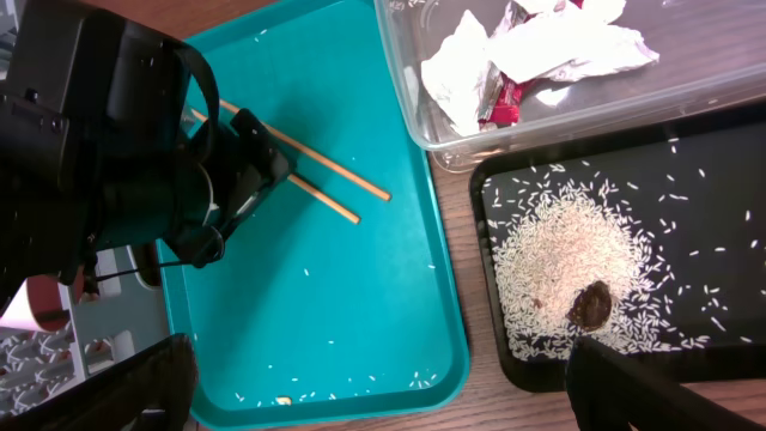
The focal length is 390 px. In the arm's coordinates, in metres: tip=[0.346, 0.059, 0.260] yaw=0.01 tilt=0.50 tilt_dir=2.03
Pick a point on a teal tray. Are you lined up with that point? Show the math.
Teal tray: pixel (350, 327)
Where the gripper would land: (447, 261)
Gap right in the image ≈ -0.094 m
Gap up in the image ≈ -0.068 m
Image right, in the arm's axes = (cos(yaw), sin(yaw)) = (cos(0.01), sin(0.01)) = (1.000, 0.010)
Image up, in the arm's axes = (-sin(yaw), cos(yaw)) = (-0.010, 1.000)
Move = gap right × image right + gap up × image up = -0.094 × (1.000, 0.010) + (-0.068) × (-0.010, 1.000) = (-0.093, -0.069) m
Goal = tip + move = (0.346, 0.059) + (-0.093, -0.069) = (0.253, -0.010) m
Distance to move = √((-0.093)² + (-0.069)²) = 0.116 m
Lined up (within 0.02 m)? 0.116 ≥ 0.02, so no
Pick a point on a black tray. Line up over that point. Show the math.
Black tray: pixel (733, 127)
Where the gripper would land: (447, 261)
Gap right in the image ≈ 0.218 m
Gap up in the image ≈ 0.109 m
Image right, in the arm's axes = (cos(yaw), sin(yaw)) = (cos(0.01), sin(0.01)) = (1.000, 0.010)
Image up, in the arm's axes = (-sin(yaw), cos(yaw)) = (-0.010, 1.000)
Move = gap right × image right + gap up × image up = 0.218 × (1.000, 0.010) + 0.109 × (-0.010, 1.000) = (0.217, 0.111) m
Goal = tip + move = (0.346, 0.059) + (0.217, 0.111) = (0.563, 0.170) m
Distance to move = √(0.217² + 0.111²) = 0.244 m
Already lined up (within 0.02 m)? 0.244 ≥ 0.02, so no
